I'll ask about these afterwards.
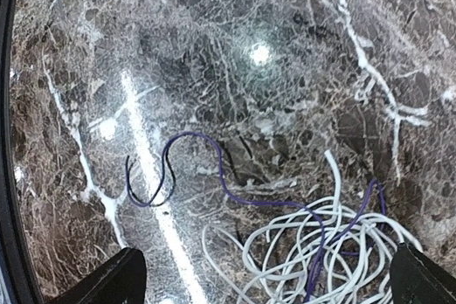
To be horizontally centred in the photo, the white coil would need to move left.
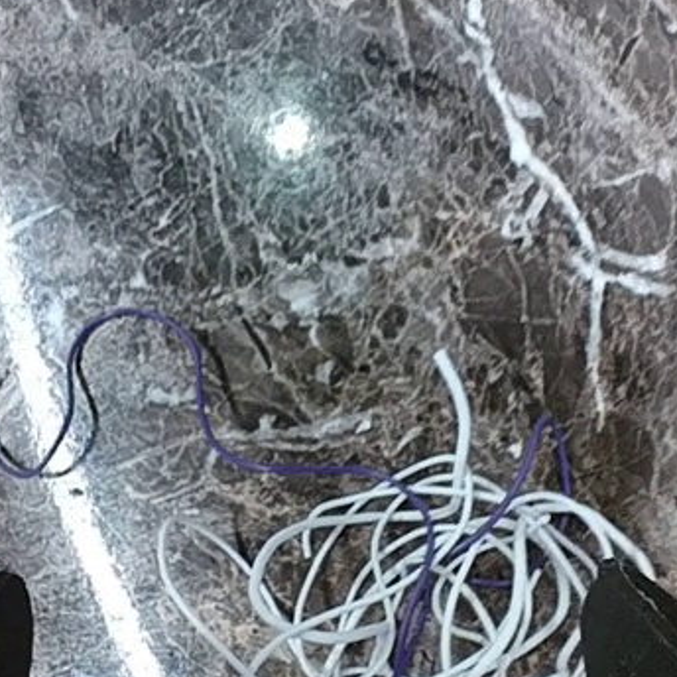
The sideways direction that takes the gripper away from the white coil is left.
